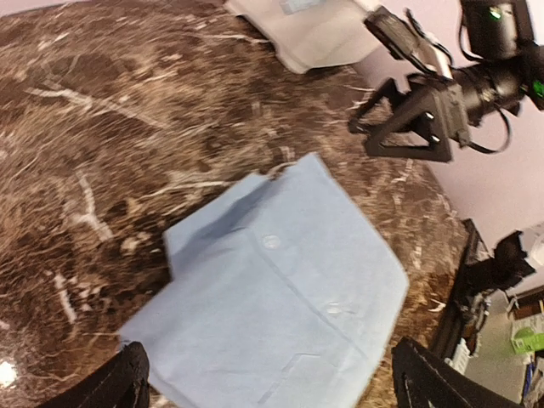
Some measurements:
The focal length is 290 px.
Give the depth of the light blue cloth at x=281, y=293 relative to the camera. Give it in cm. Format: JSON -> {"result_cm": 23.2}
